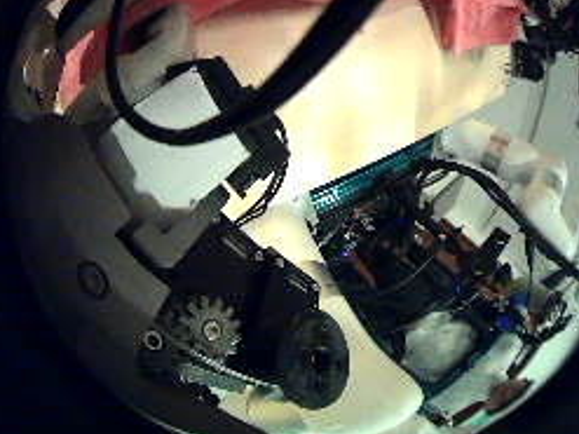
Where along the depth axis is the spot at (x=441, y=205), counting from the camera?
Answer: 99.6cm
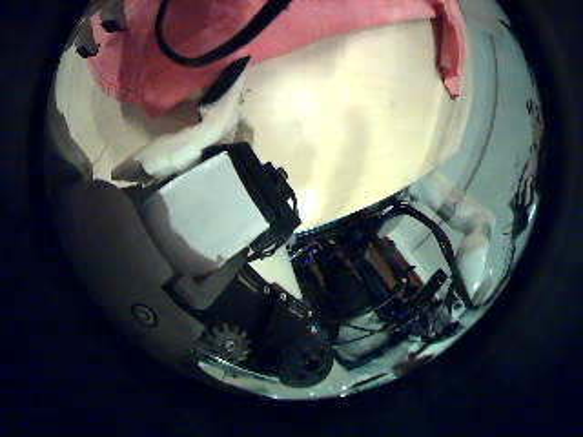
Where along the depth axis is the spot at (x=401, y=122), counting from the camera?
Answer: 13.0cm
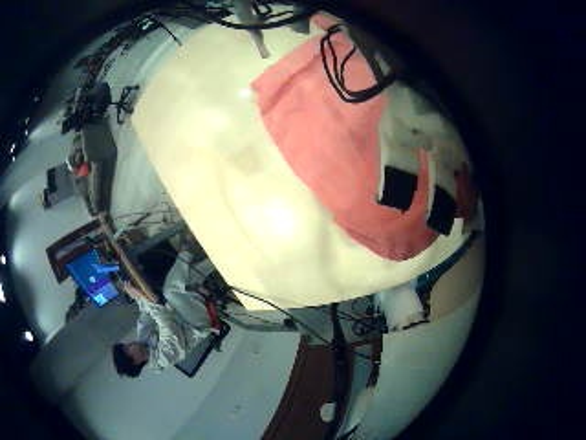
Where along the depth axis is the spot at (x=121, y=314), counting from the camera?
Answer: 154.9cm
